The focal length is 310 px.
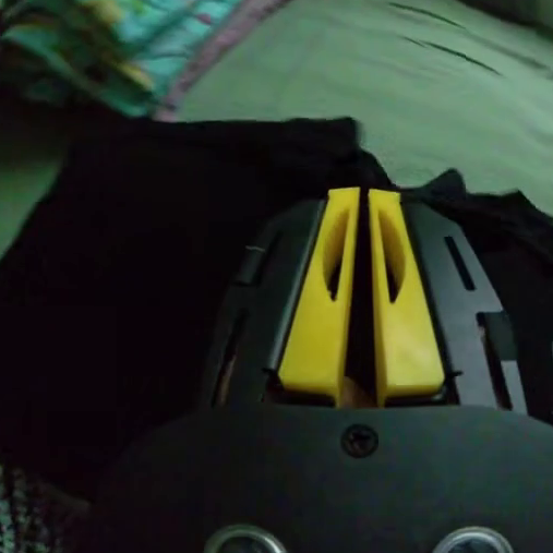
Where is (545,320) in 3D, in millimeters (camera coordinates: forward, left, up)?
(254, -293, -67)

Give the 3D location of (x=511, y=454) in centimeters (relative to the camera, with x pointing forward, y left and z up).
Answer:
(4.2, -4.0, -3.7)

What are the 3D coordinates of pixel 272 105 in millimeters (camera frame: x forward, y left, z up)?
(395, 17, 239)

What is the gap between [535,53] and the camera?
1.623 ft

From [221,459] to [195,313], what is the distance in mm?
155

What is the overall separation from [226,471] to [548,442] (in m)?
0.06

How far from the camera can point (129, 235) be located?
0.20 metres

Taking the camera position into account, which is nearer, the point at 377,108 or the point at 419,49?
the point at 377,108

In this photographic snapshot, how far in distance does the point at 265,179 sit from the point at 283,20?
538 millimetres

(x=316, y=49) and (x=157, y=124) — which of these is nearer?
(x=157, y=124)

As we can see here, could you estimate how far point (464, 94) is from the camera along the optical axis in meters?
0.40

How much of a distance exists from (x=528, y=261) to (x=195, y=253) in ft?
1.15

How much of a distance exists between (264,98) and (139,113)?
0.18 m

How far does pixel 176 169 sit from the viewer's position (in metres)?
0.22

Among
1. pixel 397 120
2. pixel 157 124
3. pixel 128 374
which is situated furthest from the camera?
pixel 397 120

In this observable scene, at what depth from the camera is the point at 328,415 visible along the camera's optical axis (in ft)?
0.19

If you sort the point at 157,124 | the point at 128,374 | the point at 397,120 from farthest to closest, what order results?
the point at 397,120 > the point at 157,124 > the point at 128,374

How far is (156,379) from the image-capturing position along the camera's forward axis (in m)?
0.20

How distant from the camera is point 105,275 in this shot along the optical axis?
199mm

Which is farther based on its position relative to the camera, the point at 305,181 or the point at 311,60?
the point at 311,60

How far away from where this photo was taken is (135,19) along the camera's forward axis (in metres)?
0.27

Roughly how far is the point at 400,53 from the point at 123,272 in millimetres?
589

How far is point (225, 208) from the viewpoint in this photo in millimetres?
215
